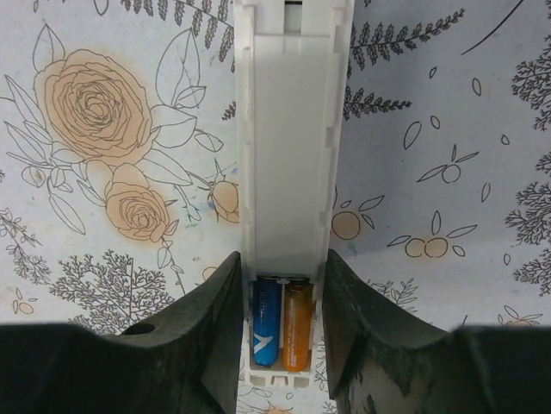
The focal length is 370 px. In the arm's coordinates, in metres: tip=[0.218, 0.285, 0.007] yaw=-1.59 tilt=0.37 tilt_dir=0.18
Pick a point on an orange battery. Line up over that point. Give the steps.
Orange battery: pixel (298, 291)
Spot straight below the gripper: (283, 257)
Gap right in the image ≈ 0.007 m
Gap up in the image ≈ 0.000 m
Image right, in the arm's axes = (cos(yaw), sin(yaw)) = (cos(-1.59), sin(-1.59)) = (-0.019, -1.000)
Image up, in the arm's axes = (-sin(yaw), cos(yaw)) = (1.000, -0.019)
Move = gap right × image right + gap up × image up = 0.007 × (-0.019, -1.000) + 0.000 × (1.000, -0.019) = (0.000, -0.007) m
Goal = tip + move = (0.218, 0.285) + (0.000, -0.007) = (0.218, 0.278) m
Distance to move = √(0.000² + (-0.007)²) = 0.007 m
Lined up already (within 0.02 m)? 0.007 < 0.02, so yes
